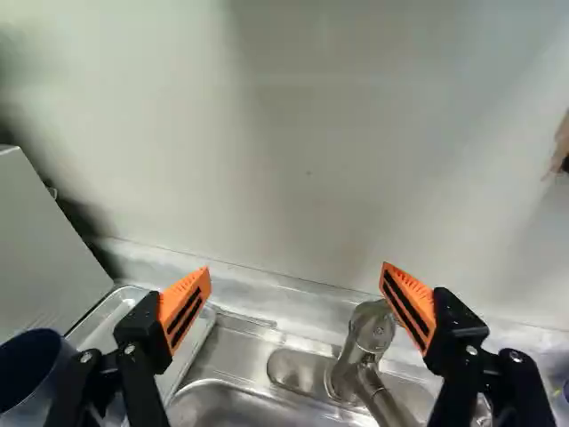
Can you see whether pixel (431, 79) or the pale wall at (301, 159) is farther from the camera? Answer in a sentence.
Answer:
I'd go with the pale wall at (301, 159).
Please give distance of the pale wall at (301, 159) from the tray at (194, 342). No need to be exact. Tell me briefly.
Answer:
About 15 inches, straight-line.
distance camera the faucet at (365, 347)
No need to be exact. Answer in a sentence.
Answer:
It's roughly 9 inches from the lens.
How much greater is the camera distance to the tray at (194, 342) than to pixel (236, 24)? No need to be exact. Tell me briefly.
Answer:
Around 7 inches, I think.
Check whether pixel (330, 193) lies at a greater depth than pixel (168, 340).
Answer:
yes
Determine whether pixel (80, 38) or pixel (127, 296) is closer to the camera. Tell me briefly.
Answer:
Pixel (80, 38), it seems.
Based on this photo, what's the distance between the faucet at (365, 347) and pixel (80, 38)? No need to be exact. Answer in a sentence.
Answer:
I get 19 inches.
